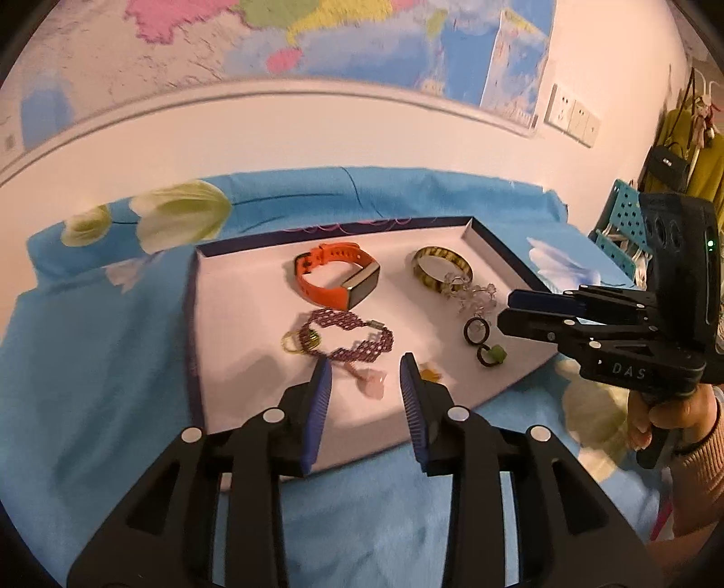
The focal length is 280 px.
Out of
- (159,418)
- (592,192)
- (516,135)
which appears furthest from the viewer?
(592,192)

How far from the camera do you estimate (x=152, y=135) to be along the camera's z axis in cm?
19.6

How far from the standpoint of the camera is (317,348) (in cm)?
18.4

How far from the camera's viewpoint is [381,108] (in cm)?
28.3

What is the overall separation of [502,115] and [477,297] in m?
0.322

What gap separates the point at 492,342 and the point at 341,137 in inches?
10.76

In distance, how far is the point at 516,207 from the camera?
44.9 centimetres

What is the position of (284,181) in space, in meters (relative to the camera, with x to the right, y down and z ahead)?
(-0.090, -0.125, 0.289)

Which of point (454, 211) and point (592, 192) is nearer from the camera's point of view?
point (454, 211)

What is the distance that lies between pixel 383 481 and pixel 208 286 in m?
0.192

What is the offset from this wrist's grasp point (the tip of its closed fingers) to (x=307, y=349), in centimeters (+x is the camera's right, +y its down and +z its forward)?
(-3.7, 0.4, 4.8)

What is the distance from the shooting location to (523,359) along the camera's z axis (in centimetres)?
20.2

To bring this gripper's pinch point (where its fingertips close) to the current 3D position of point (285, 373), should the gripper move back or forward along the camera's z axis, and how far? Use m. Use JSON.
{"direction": "forward", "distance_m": 0.037}

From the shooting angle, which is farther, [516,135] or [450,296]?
[516,135]

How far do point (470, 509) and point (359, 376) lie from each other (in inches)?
5.27

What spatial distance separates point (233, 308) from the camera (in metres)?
0.195

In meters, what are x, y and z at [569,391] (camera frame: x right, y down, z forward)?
(0.179, 0.087, 0.182)

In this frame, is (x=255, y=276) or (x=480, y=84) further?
(x=480, y=84)

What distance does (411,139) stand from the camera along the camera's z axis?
1.072ft

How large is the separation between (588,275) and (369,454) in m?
0.403

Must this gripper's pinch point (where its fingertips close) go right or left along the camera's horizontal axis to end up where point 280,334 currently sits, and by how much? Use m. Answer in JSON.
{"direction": "left", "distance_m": 0.058}

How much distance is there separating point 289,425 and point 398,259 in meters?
0.213

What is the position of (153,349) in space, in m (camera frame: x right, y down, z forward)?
(-0.150, 0.041, 0.154)

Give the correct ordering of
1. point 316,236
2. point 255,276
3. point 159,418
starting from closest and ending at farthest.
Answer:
point 159,418 < point 255,276 < point 316,236

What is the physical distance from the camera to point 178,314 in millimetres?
179

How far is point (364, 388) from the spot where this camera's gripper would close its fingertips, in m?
0.046

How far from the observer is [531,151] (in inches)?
16.10
